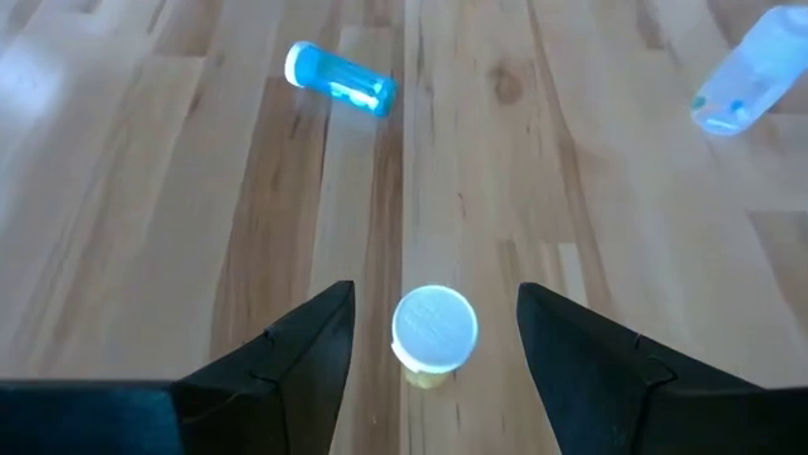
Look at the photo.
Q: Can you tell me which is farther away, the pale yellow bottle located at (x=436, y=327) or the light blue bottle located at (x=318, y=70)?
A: The light blue bottle.
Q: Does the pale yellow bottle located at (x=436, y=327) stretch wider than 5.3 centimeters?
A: No.
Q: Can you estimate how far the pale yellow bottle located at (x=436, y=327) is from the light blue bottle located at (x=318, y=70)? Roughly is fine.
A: ~18 centimeters.
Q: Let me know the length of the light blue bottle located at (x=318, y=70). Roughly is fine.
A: ~7 centimeters.
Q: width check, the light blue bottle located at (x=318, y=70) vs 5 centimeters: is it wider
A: No.
